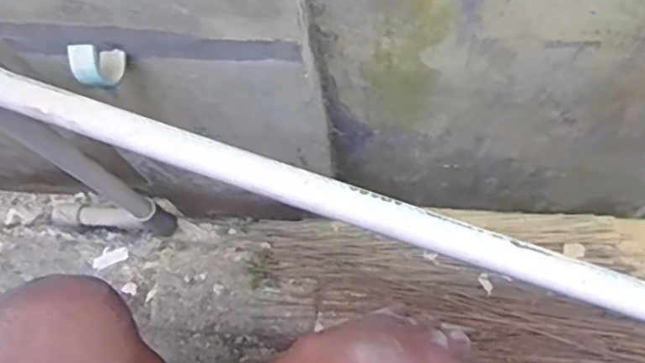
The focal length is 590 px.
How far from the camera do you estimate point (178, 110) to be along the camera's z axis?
18.83 inches

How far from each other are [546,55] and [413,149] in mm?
208

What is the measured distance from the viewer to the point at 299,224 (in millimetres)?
761

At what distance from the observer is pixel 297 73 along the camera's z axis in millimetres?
413

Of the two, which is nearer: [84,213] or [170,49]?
[170,49]

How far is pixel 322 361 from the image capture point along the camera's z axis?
0.370 metres

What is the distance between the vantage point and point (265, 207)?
71.7cm

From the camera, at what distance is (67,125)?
36.4 centimetres

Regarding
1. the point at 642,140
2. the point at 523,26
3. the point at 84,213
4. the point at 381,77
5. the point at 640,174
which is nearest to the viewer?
the point at 523,26

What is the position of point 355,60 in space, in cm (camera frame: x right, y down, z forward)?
(2.6, -9.2, 44.3)

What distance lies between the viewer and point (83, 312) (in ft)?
1.381

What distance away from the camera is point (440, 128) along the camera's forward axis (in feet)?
1.782

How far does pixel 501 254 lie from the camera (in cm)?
32.6

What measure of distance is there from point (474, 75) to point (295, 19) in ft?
0.531

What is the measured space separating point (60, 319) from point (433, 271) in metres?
0.461

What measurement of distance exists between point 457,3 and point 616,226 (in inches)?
20.43

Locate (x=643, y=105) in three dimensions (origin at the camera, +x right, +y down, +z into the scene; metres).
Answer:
(0.267, -0.063, 0.462)

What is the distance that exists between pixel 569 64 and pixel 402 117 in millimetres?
161

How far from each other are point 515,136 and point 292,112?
221mm

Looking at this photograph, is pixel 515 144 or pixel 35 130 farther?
pixel 515 144

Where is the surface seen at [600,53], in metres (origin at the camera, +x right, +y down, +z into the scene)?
(0.198, -0.091, 0.397)

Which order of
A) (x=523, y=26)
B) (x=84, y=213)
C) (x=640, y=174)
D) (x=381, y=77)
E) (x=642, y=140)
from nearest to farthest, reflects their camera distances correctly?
(x=523, y=26) → (x=381, y=77) → (x=642, y=140) → (x=640, y=174) → (x=84, y=213)
